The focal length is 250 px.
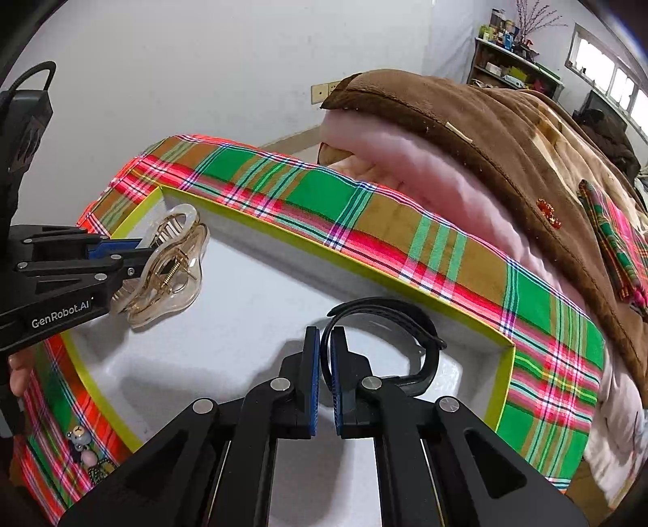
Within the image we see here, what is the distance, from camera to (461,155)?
23.8 cm

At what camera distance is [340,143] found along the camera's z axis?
13.64 inches

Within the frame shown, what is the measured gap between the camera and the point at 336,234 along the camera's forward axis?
176 millimetres

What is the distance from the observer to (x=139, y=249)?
12.6 centimetres

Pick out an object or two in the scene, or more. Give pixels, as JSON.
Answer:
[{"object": "black band", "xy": [405, 320]}]

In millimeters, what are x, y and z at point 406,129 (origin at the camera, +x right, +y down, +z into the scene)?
(105, -180, 266)

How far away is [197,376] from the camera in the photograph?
12.7 centimetres

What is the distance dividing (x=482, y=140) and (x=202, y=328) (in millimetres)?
368

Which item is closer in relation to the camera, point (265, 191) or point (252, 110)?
point (265, 191)

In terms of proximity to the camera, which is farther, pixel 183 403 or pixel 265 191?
pixel 265 191

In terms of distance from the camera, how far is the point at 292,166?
213 mm

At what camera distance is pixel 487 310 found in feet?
0.477

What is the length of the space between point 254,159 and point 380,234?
144 millimetres

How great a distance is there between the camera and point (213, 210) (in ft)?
0.519

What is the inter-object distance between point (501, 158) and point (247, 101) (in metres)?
0.850

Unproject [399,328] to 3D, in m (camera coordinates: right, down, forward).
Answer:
(0.046, 0.034, 0.141)

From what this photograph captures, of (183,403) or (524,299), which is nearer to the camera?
(183,403)

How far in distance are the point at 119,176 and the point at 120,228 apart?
0.172 metres
